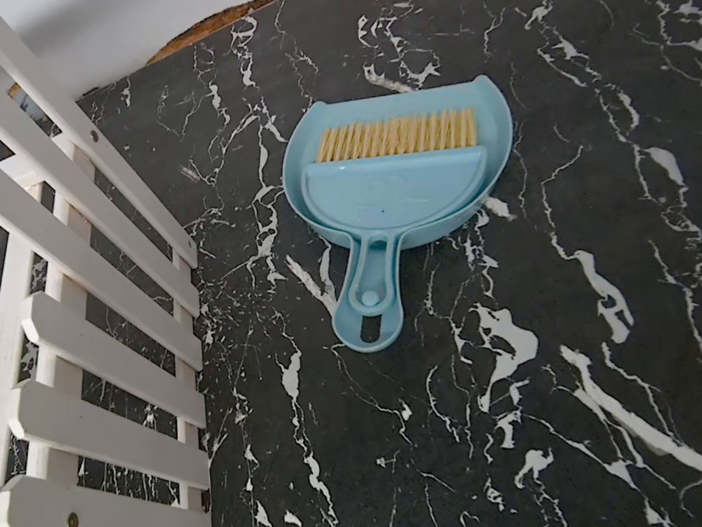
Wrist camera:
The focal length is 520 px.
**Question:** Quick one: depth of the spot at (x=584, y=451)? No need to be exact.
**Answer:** 291 mm

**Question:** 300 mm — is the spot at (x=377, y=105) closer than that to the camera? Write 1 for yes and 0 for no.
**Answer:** 0

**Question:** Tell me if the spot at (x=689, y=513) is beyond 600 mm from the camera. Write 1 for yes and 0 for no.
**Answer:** 0

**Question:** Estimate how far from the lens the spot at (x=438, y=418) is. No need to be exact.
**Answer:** 309 mm

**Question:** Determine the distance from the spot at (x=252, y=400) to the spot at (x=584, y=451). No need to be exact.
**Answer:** 181 mm

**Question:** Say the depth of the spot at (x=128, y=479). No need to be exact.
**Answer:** 325 mm

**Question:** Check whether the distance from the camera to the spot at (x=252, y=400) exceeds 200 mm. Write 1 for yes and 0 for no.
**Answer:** 1

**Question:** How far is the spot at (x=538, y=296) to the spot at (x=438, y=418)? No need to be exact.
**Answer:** 86 mm

